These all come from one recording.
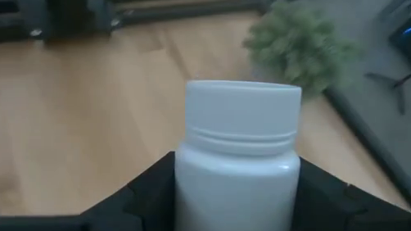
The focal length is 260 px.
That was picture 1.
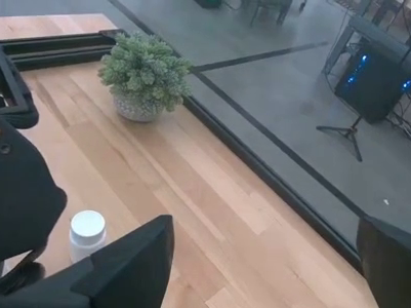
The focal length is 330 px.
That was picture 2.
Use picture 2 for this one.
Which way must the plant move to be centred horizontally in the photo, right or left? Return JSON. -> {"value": "right"}
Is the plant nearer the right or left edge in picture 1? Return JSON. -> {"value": "right"}
